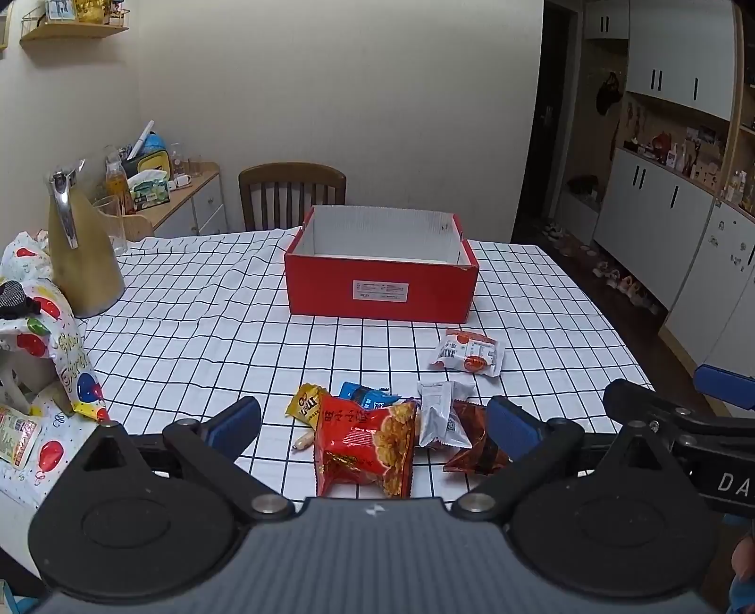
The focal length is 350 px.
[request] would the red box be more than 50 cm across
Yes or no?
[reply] No
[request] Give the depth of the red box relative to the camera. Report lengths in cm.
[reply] I'd say 48 cm.
